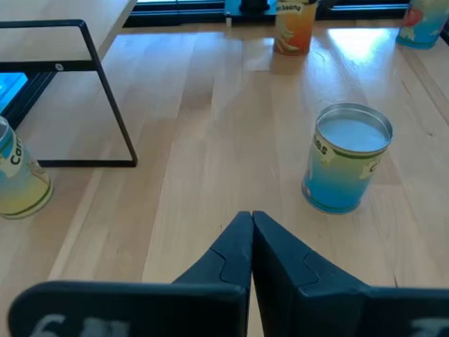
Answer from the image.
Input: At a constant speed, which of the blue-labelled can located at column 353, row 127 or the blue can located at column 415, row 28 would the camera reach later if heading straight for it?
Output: the blue can
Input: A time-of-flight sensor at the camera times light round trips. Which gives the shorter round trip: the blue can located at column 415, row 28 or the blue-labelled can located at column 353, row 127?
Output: the blue-labelled can
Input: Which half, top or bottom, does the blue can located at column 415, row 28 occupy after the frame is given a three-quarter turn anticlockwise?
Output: bottom
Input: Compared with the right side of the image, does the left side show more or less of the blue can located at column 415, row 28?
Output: less
